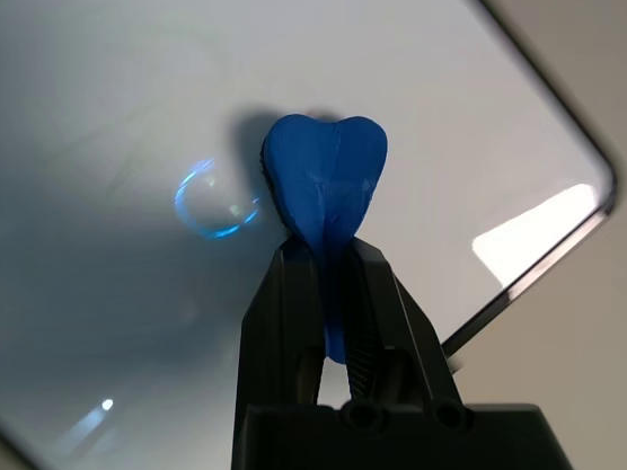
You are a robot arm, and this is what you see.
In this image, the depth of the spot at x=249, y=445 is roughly 6.2 centimeters.
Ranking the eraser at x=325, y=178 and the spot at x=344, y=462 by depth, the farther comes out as the eraser at x=325, y=178.
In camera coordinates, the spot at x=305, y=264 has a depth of 10.9 centimeters.
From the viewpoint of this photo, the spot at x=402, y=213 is 17.7 centimeters away.
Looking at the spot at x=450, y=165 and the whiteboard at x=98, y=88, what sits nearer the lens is the whiteboard at x=98, y=88.
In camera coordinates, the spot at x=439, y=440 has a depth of 6.5 centimeters.
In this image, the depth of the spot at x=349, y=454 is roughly 6.2 centimeters.
